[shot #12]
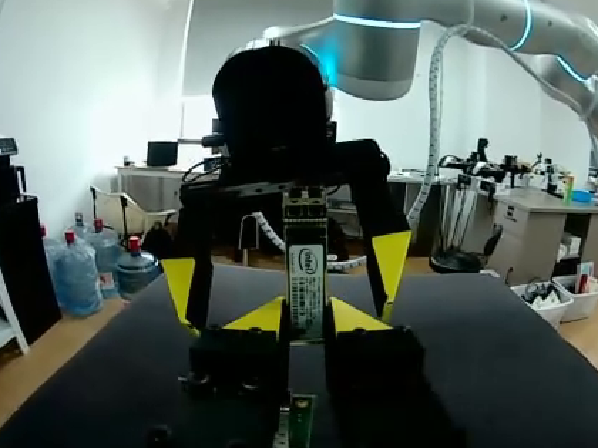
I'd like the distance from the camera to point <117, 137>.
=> 2.27 m.
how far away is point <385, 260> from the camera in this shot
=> 0.14 m.
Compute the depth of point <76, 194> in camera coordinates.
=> 1.83 m.
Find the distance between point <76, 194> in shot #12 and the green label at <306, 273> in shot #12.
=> 2.44 m.
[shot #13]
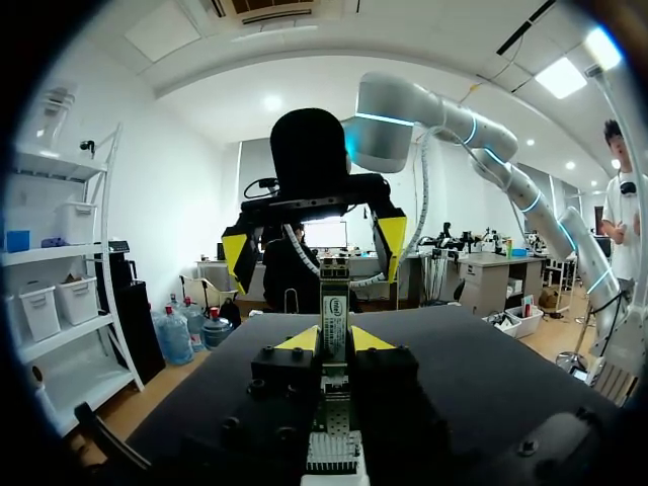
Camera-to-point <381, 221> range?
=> 0.14 m.
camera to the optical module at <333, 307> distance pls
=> 0.10 m.
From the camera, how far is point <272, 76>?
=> 1.50 m.
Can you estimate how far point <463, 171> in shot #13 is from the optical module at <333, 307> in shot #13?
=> 3.50 m.
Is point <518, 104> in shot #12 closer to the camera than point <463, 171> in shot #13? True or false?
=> True.
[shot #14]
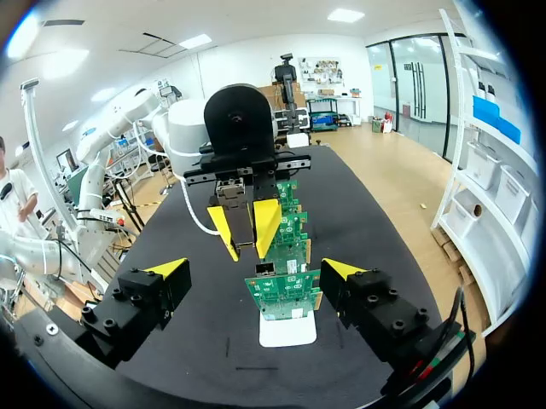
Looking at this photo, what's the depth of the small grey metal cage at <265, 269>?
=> 0.14 m.
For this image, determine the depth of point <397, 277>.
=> 0.22 m.
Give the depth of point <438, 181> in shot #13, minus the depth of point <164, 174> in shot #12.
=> 0.51 m.
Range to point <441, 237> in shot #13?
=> 2.25 m.
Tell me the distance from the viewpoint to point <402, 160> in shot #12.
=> 2.75 m.
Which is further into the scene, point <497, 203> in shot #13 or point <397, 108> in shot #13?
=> Point <497, 203> in shot #13.
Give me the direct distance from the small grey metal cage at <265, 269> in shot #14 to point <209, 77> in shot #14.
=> 4.15 m.
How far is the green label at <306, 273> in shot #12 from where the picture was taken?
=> 0.11 m.
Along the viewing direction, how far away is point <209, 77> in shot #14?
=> 3.10 m.
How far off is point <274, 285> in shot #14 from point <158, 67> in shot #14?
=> 4.93 m.
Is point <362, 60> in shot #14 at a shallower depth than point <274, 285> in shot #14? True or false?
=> False.
